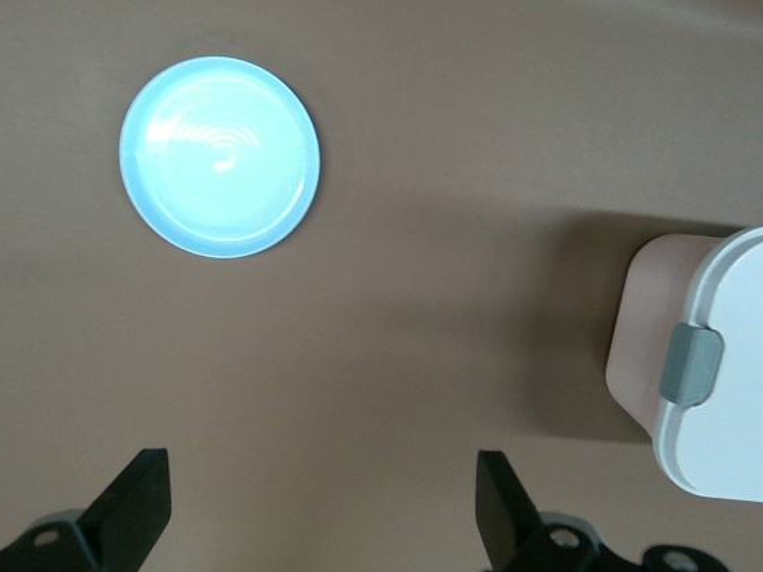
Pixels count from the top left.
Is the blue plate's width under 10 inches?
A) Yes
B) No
A
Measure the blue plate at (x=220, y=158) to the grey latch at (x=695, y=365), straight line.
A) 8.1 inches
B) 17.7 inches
B
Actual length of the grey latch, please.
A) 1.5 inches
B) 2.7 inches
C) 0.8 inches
B
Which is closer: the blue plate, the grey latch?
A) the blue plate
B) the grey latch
B
